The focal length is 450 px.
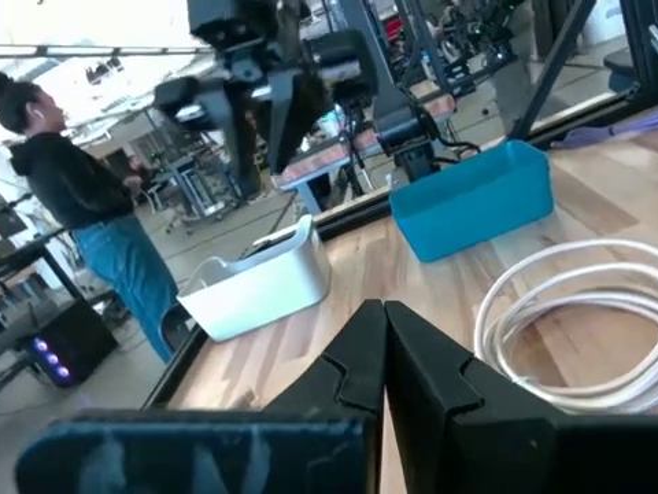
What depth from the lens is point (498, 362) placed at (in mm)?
329

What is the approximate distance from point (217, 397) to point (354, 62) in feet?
1.238

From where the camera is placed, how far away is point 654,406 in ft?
0.832

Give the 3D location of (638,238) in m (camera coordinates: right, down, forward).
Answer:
(0.286, -0.008, 0.396)

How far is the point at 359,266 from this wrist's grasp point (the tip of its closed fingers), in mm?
532

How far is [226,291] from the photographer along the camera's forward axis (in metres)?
0.565

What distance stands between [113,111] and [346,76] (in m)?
4.634

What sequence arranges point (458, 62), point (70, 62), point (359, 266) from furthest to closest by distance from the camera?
point (70, 62), point (458, 62), point (359, 266)

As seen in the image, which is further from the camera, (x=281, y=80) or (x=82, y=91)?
(x=82, y=91)

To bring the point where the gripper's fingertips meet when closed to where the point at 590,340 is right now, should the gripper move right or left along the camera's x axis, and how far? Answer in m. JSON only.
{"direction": "right", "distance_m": 0.181}

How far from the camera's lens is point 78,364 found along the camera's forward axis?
3447 millimetres

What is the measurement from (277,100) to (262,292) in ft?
0.920

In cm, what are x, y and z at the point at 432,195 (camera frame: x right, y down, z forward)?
(14.8, -7.3, 62.8)

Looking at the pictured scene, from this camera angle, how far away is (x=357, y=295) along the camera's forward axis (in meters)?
0.563

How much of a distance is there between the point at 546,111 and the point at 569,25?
130 millimetres

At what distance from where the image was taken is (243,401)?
1.536ft

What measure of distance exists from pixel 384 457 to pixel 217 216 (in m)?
4.830

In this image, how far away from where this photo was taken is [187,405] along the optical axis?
0.516 meters

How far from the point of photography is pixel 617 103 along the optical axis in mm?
655

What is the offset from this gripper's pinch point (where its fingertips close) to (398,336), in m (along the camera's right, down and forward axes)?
(-0.001, -0.003, -0.024)

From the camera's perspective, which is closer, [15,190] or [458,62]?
[458,62]

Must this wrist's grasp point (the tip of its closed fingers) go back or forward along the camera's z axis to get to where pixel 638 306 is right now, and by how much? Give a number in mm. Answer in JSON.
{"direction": "forward", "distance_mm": 211}

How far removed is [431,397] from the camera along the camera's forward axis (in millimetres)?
67

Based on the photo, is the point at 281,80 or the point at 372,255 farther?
the point at 372,255

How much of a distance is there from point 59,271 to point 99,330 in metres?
0.626

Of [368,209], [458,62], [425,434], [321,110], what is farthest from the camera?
[458,62]

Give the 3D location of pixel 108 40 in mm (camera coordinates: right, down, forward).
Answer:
(-2009, -1887, 4129)
